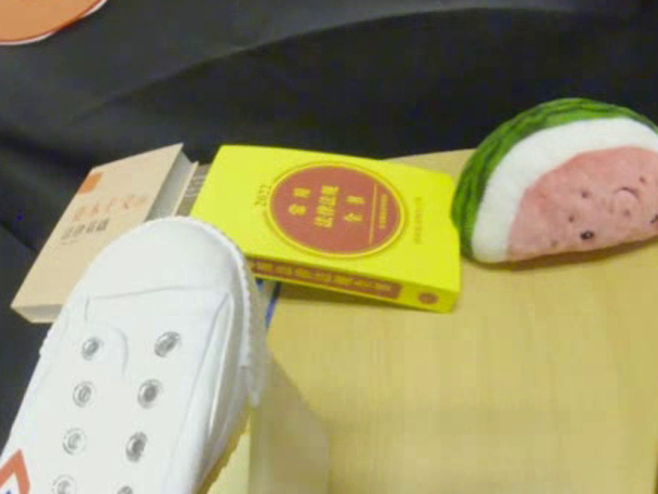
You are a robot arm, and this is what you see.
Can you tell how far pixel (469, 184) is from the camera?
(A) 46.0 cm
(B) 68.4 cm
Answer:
(A)
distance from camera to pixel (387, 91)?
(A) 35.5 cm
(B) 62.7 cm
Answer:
(B)
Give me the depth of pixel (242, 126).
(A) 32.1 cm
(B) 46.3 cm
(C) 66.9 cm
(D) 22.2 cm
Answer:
(C)
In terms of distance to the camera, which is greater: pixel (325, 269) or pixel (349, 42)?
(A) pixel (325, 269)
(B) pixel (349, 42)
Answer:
(B)
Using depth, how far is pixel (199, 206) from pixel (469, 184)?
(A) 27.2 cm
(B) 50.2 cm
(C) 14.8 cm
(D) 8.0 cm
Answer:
(A)
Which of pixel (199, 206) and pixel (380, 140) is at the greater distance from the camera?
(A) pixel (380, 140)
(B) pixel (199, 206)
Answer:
(A)
